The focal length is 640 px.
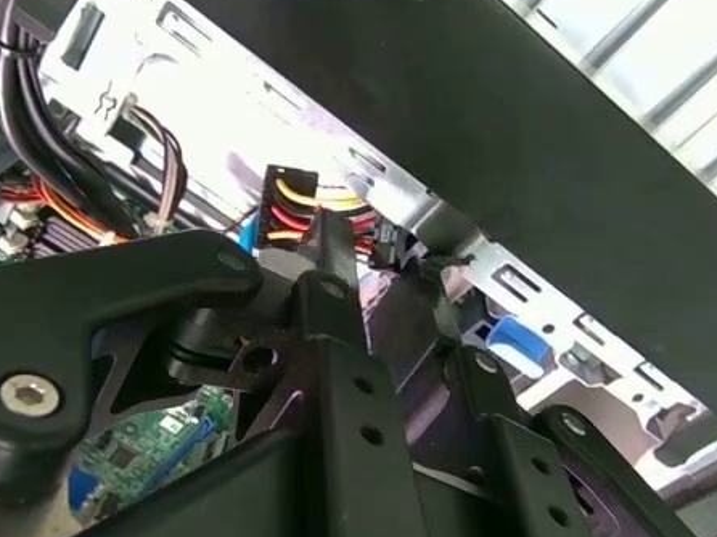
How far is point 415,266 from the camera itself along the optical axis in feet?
0.49

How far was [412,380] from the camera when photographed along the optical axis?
0.13 meters

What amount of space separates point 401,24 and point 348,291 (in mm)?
50

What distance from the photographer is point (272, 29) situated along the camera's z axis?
0.401 ft

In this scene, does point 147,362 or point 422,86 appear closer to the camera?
point 147,362

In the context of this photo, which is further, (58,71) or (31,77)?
(58,71)

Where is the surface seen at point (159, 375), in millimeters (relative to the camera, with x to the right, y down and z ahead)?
(-34, 18, 107)

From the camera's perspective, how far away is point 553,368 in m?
0.18

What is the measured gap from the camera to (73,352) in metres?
0.07

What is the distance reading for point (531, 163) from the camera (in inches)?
5.19

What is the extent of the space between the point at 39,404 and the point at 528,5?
270mm

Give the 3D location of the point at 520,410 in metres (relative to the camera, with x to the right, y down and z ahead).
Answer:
(0.029, 0.026, 0.115)

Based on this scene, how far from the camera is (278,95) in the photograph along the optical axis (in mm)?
132

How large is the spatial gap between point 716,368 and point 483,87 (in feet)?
0.29

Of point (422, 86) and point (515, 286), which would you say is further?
point (515, 286)

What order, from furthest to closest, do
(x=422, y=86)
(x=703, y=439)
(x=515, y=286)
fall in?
(x=703, y=439)
(x=515, y=286)
(x=422, y=86)

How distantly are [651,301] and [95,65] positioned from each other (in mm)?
211

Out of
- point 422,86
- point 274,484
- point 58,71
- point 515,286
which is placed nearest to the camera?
point 274,484

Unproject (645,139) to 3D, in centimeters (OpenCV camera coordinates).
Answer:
(5.6, -2.5, 12.8)

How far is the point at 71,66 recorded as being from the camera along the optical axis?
243mm

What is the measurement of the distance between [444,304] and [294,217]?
54 mm

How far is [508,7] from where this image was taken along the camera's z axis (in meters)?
0.12

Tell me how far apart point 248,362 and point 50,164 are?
138mm
